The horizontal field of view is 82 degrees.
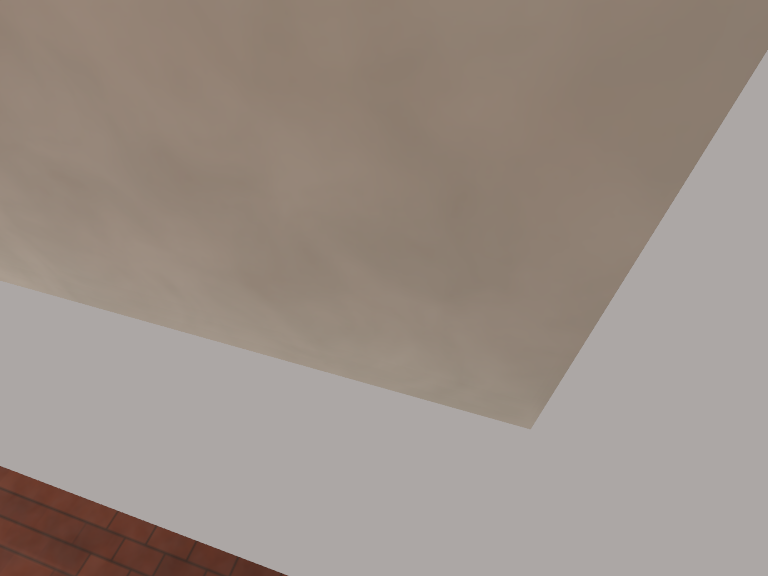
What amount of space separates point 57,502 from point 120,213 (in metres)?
0.864

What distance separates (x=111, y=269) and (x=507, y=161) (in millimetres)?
1353

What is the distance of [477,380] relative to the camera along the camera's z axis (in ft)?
4.311

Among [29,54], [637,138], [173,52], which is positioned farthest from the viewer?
[29,54]

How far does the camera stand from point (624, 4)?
0.563 meters

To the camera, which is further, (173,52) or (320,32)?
(173,52)

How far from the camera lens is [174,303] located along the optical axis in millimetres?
1531

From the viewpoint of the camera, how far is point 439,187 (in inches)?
33.50

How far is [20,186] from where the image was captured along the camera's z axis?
4.205 feet

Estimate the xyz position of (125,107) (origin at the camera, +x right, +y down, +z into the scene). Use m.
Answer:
(-0.552, -0.385, 0.940)

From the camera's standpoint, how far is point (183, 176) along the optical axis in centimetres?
104.4

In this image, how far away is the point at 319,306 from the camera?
127.6cm

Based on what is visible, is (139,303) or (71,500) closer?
(71,500)

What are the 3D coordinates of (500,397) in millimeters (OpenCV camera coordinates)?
(356, 335, 1346)

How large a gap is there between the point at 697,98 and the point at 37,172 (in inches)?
59.41

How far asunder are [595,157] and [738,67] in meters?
0.200

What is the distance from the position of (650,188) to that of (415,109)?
0.412 meters

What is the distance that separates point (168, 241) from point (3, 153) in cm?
47.6

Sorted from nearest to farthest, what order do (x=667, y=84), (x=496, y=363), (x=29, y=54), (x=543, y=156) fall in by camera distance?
(x=667, y=84), (x=543, y=156), (x=29, y=54), (x=496, y=363)

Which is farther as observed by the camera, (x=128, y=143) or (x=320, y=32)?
(x=128, y=143)

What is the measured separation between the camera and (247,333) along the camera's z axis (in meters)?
1.532

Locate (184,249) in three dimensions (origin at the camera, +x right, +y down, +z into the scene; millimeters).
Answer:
(-575, -111, 1268)

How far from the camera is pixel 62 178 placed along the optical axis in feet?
3.912
